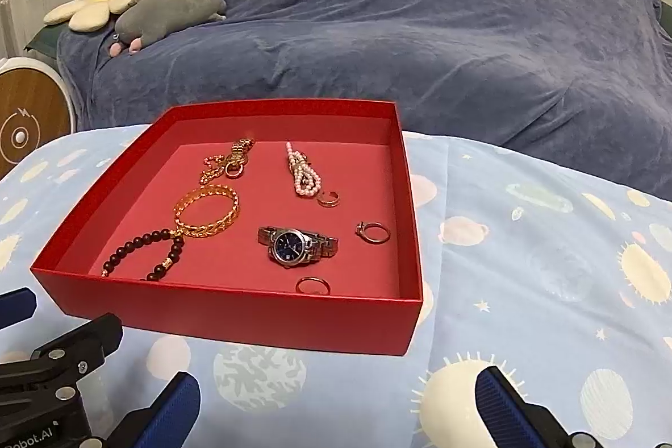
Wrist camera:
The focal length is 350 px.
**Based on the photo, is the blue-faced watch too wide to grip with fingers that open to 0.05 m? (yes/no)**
No.

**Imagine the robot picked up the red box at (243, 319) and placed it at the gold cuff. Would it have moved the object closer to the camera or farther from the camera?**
Farther.

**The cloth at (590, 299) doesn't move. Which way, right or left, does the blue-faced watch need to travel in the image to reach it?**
Right.

